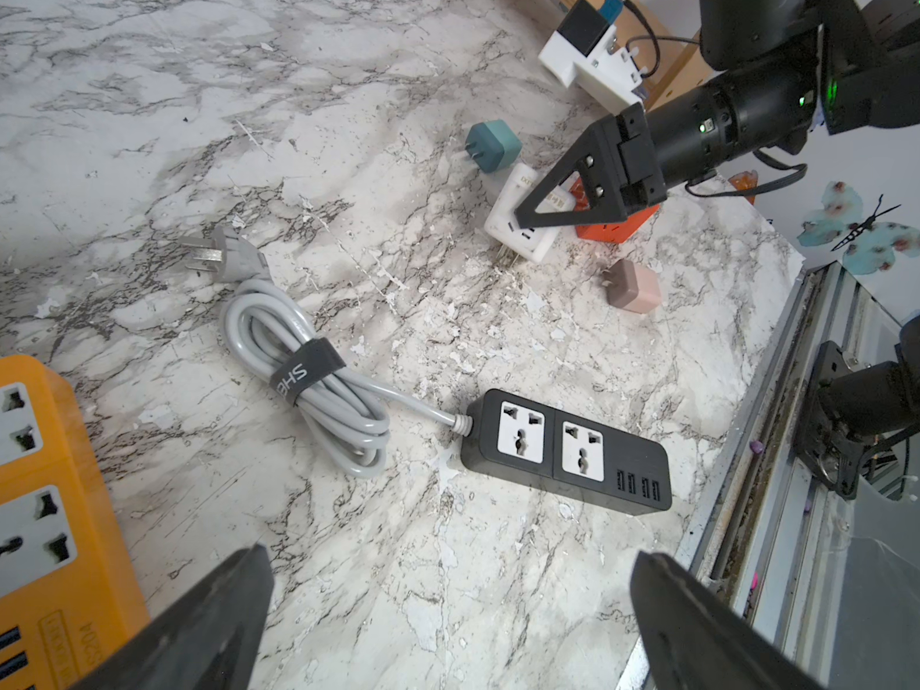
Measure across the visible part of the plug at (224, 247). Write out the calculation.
Actual size ~ 3.5 cm
Edges: (223, 226), (226, 282)
Size in the image = sqrt((226 - 223)**2 + (282 - 226)**2) = 56 px
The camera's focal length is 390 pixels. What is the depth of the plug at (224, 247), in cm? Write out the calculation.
Depth = focal length * actual size / size in the image = 390 * 3.5 / 56 = 24.4 cm
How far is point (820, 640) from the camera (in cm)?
31.3
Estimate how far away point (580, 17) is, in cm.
27.1
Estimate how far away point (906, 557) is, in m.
0.386
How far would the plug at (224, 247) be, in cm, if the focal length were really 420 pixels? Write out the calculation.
Depth = focal length * actual size / size in the image = 420 * 3.5 / 56 = 26.2 cm
